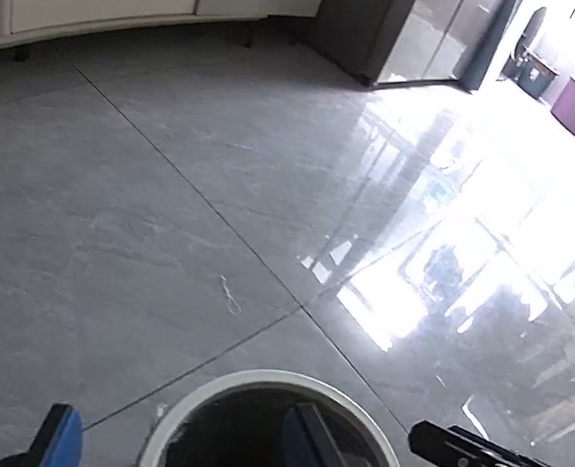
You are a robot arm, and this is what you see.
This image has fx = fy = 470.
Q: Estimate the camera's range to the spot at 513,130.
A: Around 2.25 m
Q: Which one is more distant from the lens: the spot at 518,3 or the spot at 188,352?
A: The spot at 518,3
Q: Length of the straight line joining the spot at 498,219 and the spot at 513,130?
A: Around 1.07 m
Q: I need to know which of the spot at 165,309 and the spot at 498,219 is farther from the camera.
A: The spot at 498,219
